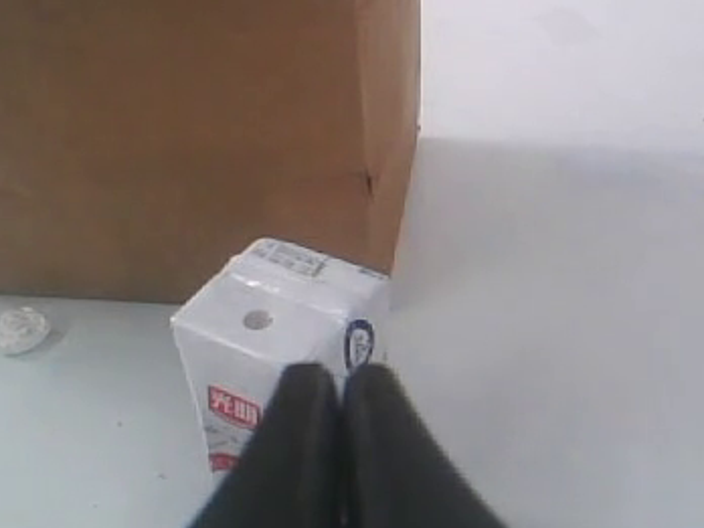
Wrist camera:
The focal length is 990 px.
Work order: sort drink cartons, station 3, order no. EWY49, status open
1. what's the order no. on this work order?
EWY49
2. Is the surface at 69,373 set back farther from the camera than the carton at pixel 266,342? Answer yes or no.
Yes
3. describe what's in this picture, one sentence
A small white carton with a red label stands in front of a large brown box, with dark gripper fingers at the bottom and a small whitish round object off to the left.
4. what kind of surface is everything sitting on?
a plain, pale flat surface
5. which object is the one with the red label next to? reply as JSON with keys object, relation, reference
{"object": "white carton with red label", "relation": "next to", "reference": "large brown box"}
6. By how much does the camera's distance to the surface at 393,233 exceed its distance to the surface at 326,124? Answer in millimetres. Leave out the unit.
61
